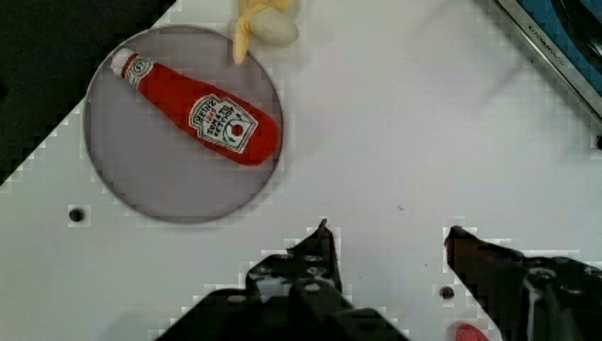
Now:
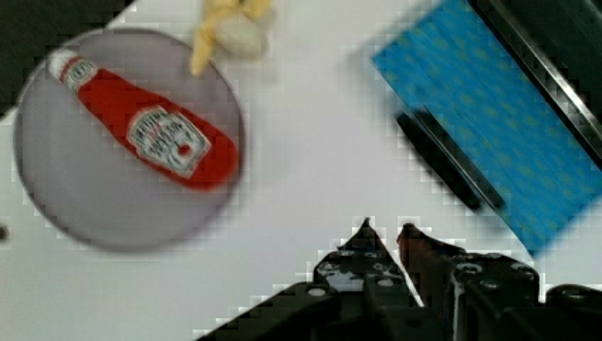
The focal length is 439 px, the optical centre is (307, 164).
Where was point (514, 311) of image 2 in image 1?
on the gripper
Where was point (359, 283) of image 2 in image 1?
on the gripper
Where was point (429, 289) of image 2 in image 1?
on the gripper
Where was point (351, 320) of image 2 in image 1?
on the gripper
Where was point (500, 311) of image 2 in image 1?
on the gripper
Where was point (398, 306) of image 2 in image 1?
on the gripper
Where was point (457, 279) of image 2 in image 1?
on the gripper
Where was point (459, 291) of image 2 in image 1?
on the gripper
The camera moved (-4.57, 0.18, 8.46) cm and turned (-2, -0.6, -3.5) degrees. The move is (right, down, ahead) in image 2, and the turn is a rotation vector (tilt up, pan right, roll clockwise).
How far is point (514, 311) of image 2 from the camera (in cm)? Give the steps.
Match in image 1: it moves with the camera, so can't triangulate
Depth by eye ≈ 9.2 cm
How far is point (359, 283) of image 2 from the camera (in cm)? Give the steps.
Match in image 1: it moves with the camera, so can't triangulate
Depth by eye ≈ 11.4 cm
